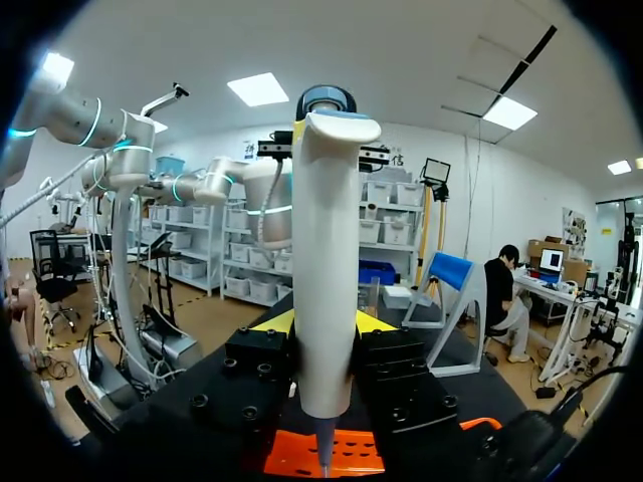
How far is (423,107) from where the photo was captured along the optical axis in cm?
204.8

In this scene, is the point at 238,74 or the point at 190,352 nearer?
the point at 190,352

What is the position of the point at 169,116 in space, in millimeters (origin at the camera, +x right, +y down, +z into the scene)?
(-2537, -1910, 2330)

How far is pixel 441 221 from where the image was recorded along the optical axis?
210.7 cm

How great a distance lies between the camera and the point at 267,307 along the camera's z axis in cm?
251.3

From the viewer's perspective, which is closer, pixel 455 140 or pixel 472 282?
pixel 472 282

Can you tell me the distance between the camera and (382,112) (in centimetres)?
237.6

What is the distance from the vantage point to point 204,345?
141.2 cm

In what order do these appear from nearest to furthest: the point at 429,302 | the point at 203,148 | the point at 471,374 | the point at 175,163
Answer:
the point at 471,374 < the point at 429,302 < the point at 175,163 < the point at 203,148

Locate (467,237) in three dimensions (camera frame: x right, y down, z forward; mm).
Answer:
(1911, 37, 2401)

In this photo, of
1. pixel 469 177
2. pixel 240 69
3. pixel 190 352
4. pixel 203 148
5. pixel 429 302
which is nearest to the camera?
pixel 429 302

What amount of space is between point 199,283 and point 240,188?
150.4 cm

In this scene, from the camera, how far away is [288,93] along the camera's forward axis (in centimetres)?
213.4

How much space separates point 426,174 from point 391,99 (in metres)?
1.043

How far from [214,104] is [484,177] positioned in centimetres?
398.2

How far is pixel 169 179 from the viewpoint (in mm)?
752

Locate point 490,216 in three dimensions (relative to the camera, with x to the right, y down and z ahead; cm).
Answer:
(235.7, -26.2, 235.2)

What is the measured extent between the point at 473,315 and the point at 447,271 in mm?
2769

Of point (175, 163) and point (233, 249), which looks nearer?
point (233, 249)

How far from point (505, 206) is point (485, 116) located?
136.3cm

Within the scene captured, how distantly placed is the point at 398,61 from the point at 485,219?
232.7 centimetres

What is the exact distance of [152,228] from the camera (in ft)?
10.031

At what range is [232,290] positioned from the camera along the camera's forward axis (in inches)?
96.65
